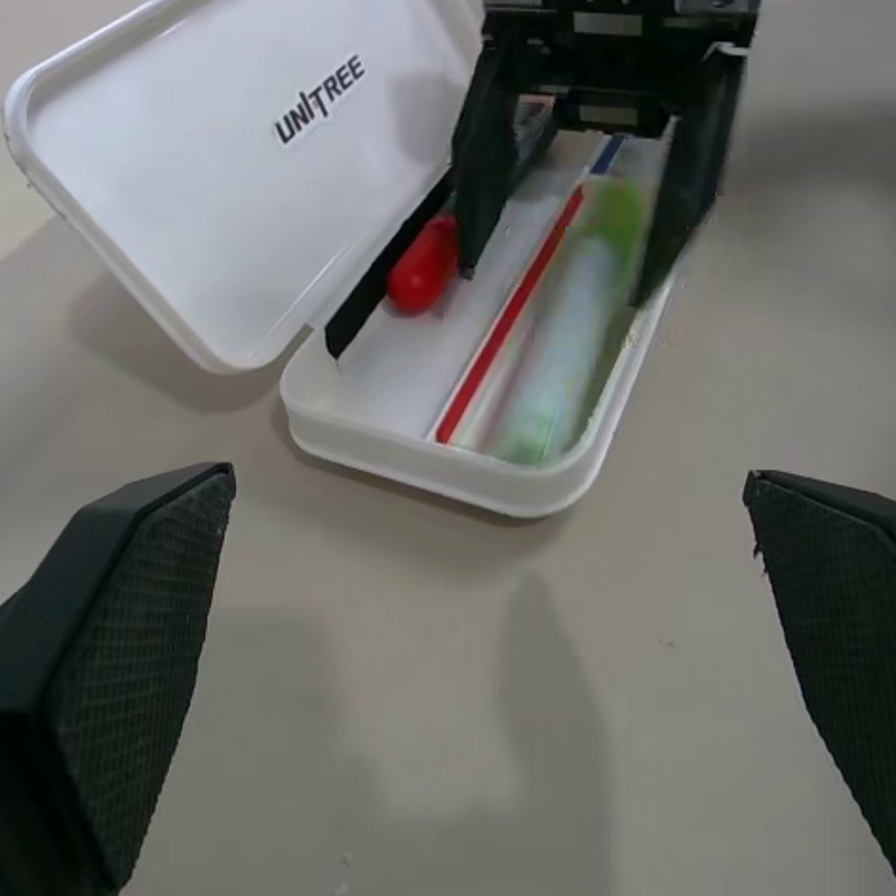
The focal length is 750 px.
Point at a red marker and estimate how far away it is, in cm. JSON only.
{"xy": [428, 267], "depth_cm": 23.4}
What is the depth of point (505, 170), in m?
0.242
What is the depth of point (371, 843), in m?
0.140
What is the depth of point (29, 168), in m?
0.165
